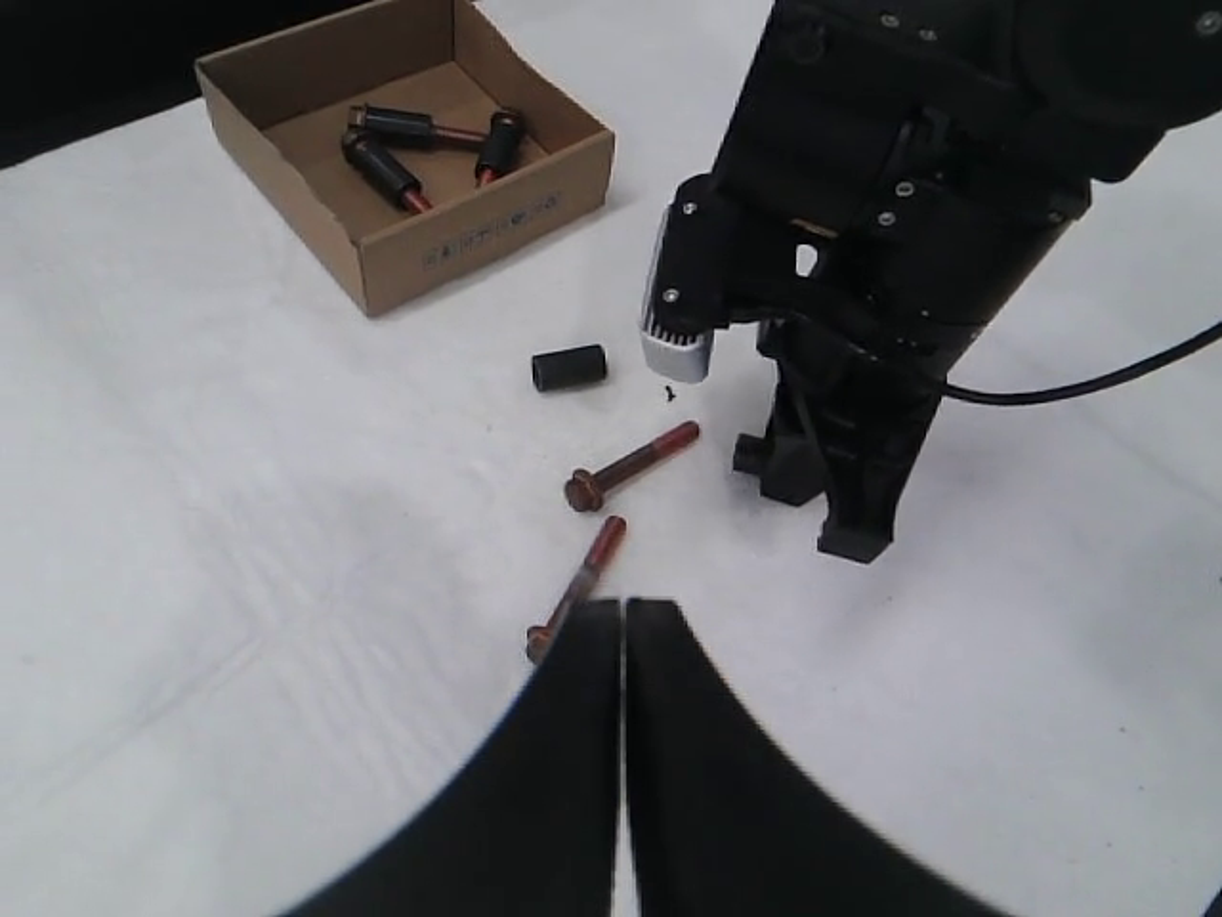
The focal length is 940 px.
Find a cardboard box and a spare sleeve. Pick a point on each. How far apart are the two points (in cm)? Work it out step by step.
Cardboard box: pixel (487, 218), depth ≈ 45.5 cm
Spare sleeve: pixel (568, 369), depth ≈ 43.7 cm
Gap across the image ≈ 8.4 cm
Depth gap = 45.5 − 43.7 = 1.8 cm
Straight-line distance = √(gap across the image² + depth gap²) = √(8.4² + 1.8²) = 8.6 cm
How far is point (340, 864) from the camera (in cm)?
32.8
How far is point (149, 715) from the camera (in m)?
0.346
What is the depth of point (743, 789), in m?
0.075
